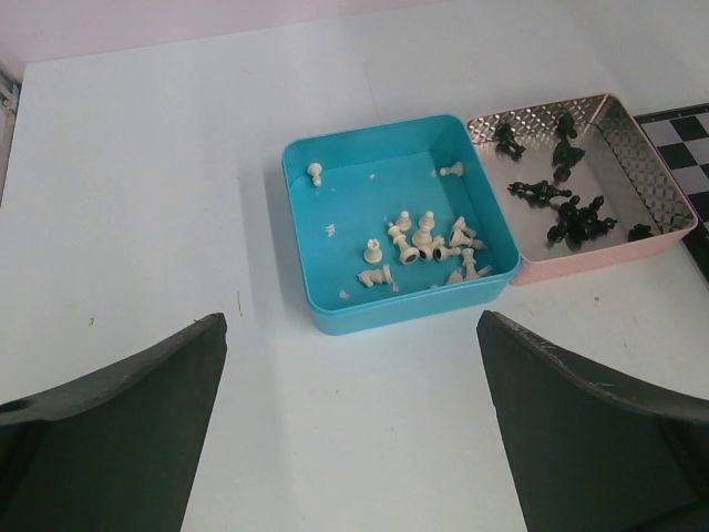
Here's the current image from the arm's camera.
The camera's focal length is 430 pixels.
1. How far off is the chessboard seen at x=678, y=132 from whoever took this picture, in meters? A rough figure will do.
approximately 0.47m
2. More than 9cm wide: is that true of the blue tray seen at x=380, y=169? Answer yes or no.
yes
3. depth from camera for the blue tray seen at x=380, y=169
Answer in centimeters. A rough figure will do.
approximately 47cm
